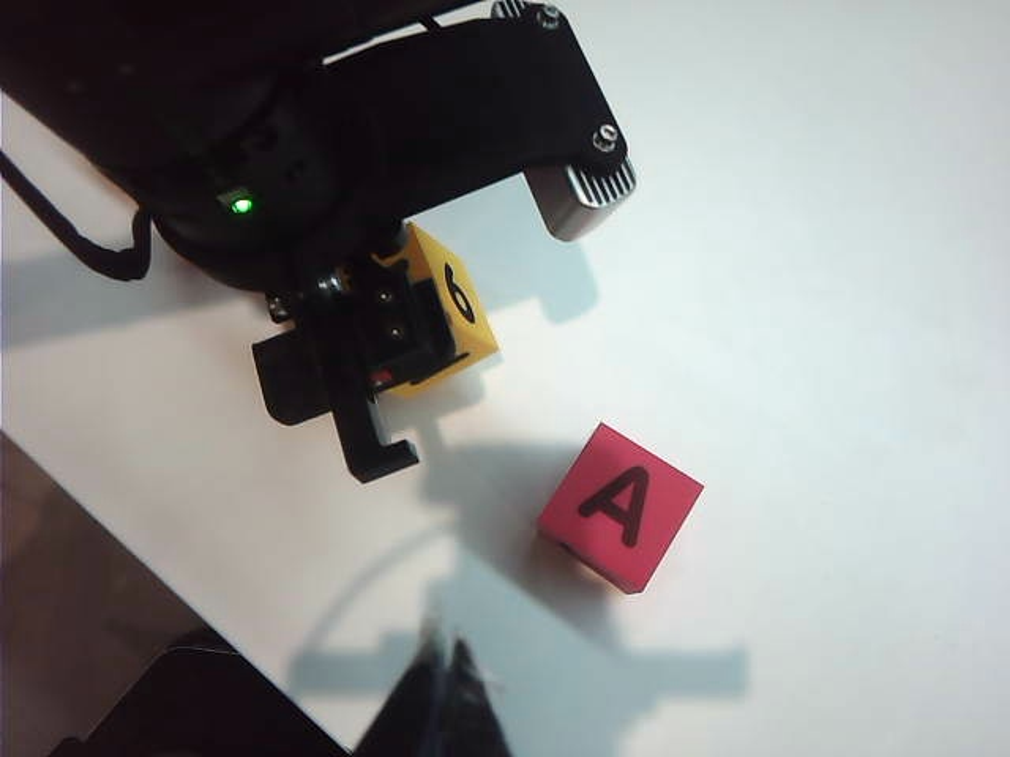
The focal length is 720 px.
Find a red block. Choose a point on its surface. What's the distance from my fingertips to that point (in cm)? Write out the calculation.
Where the fingertips would meet: at (446, 655), depth: about 9.6 cm
Red block: at (619, 508), depth: about 29.4 cm
Ahead = object depth - fingertip depth = 29.4 - 9.6 = 19.8 cm
Right of the fingertips: about 5.2 cm
Down from the fingertips: about 1.7 cm
Distance = sqrt(ahead^2 + right^2 + down^2) = sqrt(19.8^2 + 5.2^2 + 1.7^2) = 20.5 cm
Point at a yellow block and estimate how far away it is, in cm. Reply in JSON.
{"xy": [430, 259], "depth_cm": 27.9}
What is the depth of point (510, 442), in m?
0.355
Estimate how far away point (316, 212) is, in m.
0.180
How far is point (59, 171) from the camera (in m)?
0.412
